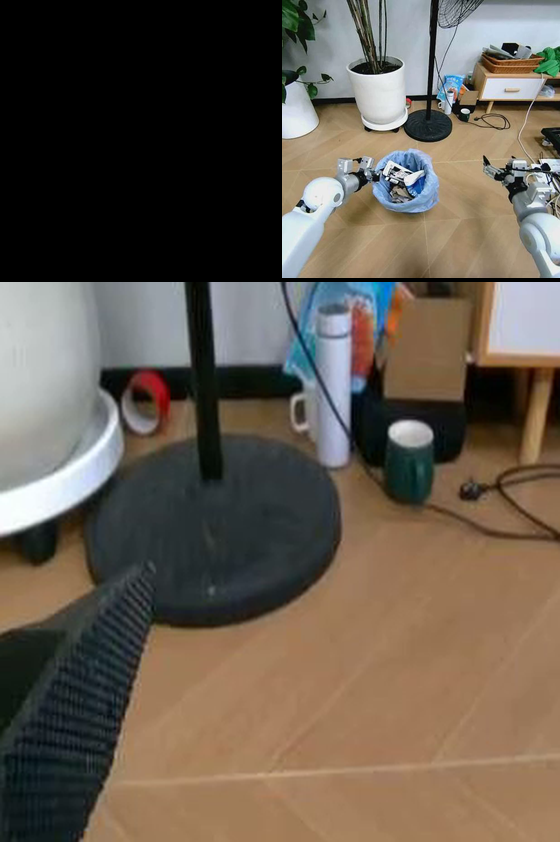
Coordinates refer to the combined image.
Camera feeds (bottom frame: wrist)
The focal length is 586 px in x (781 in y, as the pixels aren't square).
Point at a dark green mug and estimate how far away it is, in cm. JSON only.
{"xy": [408, 462], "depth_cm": 101.8}
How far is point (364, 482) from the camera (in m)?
1.116
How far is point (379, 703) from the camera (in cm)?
75.6
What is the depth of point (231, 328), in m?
1.303
